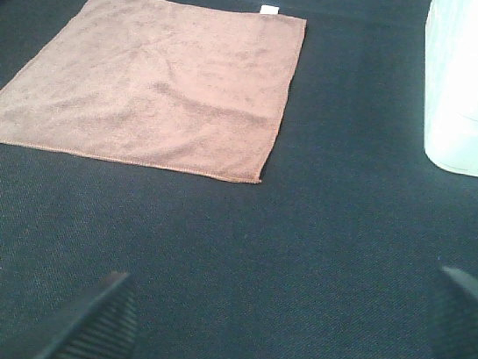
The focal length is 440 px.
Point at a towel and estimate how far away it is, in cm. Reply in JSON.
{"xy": [159, 81], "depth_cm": 55.2}
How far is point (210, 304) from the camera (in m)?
0.375
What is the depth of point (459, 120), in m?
0.425
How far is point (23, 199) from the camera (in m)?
0.433
